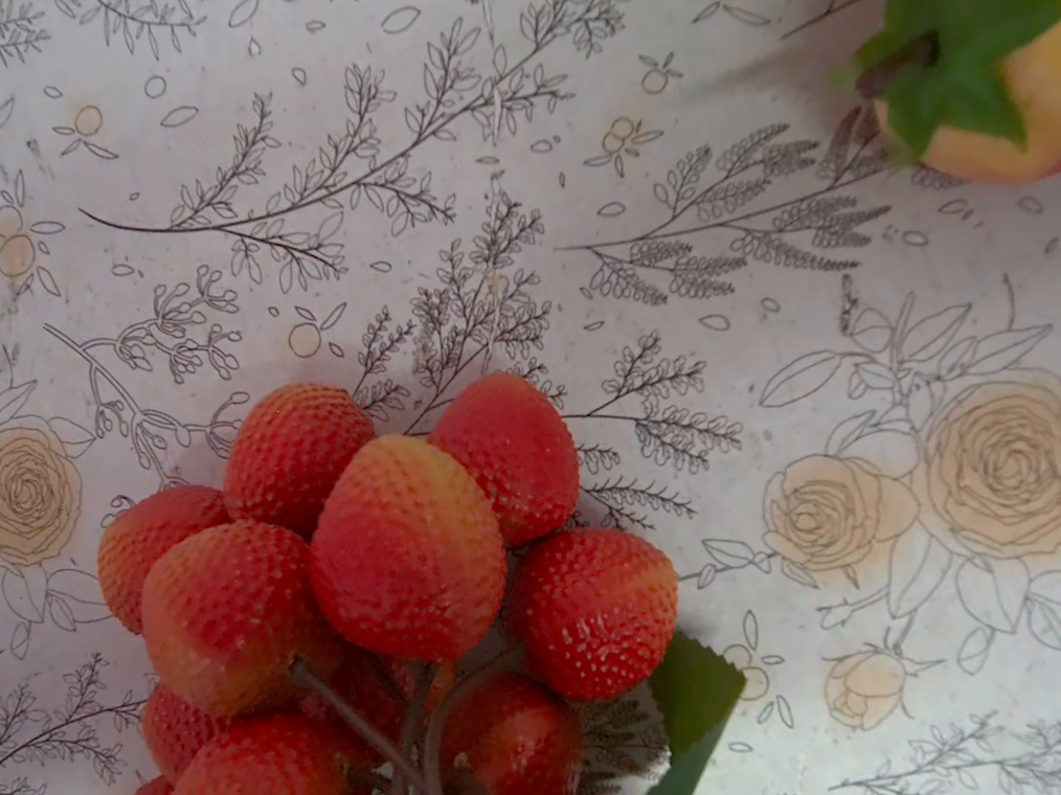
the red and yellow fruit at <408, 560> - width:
1.4 inches
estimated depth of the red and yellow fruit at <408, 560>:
4.7 inches
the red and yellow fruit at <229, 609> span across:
1.2 inches
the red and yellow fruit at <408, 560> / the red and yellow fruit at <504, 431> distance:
1.4 inches
